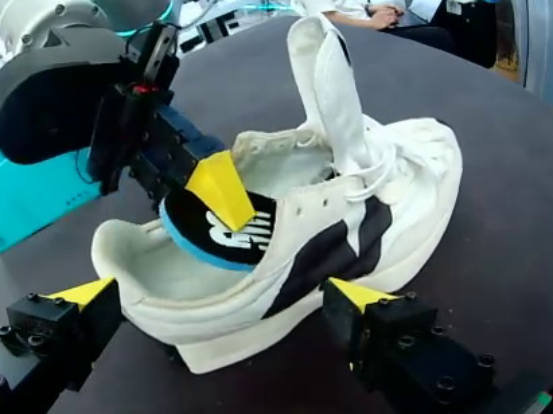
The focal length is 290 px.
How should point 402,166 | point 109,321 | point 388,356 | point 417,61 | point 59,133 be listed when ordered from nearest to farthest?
point 388,356 < point 109,321 < point 59,133 < point 402,166 < point 417,61

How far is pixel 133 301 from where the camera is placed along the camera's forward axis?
0.127 metres

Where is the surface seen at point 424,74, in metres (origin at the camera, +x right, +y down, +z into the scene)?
(0.243, -0.194, 0.370)

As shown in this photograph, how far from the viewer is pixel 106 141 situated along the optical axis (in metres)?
0.150

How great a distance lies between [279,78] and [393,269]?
1.369 ft

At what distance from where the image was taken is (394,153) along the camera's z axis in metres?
0.163

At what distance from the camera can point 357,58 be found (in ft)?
1.508

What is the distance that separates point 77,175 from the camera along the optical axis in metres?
0.346

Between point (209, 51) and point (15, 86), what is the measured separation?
0.835 m

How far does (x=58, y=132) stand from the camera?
12.2 centimetres

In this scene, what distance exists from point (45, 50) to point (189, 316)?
167 millimetres

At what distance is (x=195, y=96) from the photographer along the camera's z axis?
543mm

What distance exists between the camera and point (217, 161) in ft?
0.460

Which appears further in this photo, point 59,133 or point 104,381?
point 104,381

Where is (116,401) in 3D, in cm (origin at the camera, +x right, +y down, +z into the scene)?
(-12.1, 17.0, 17.0)

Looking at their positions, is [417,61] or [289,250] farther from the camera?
[417,61]

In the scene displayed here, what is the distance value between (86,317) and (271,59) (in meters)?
0.617

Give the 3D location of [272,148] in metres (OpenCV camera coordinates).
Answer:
(-0.002, -0.037, 0.179)

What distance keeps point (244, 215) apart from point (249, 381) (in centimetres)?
12.2

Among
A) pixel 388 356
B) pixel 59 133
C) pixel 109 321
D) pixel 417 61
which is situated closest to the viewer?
pixel 388 356

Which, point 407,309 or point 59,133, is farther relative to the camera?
point 59,133

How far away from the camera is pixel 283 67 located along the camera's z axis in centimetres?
51.6

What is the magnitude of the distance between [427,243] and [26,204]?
529 mm
